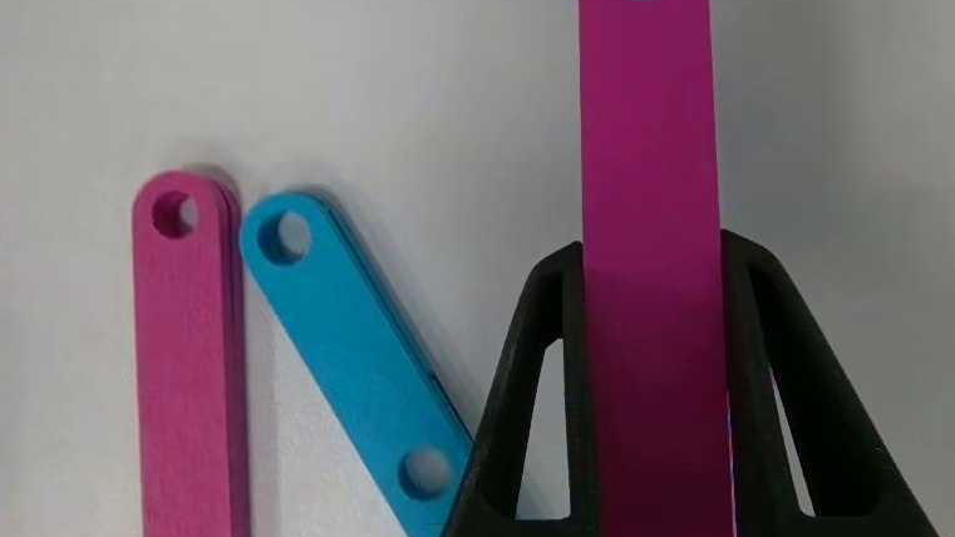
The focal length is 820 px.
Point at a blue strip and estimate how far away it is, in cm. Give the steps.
Position in the image: (321, 287)
Edges: (325, 393), (413, 341)
Apparent size = sqrt((413 - 325)^2 + (393 - 341)^2) = 102 px
True size ≈ 1.9 cm
Depth = focal length * true size / apparent size = 820 * 1.9 / 102 = 15.3 cm
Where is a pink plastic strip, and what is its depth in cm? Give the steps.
Position in the image: (650, 187)
Edges: (585, 293), (721, 287)
Apparent size = sqrt((721 - 585)^2 + (293 - 287)^2) = 136 px
True size ≈ 2.1 cm
Depth = focal length * true size / apparent size = 820 * 2.1 / 136 = 12.7 cm
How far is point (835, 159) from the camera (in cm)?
14.7
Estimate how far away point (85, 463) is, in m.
0.161
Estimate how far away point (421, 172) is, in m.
0.155
